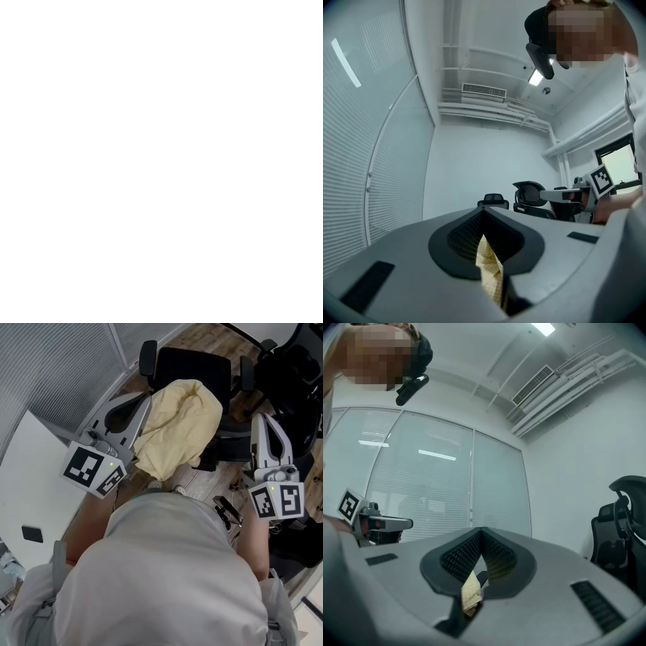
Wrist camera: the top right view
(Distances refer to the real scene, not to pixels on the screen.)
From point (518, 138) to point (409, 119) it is 2.42 metres.
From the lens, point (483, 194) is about 1.81 metres away.
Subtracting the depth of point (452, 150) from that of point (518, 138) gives 0.53 metres.
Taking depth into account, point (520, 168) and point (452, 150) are 1.63 metres apart.
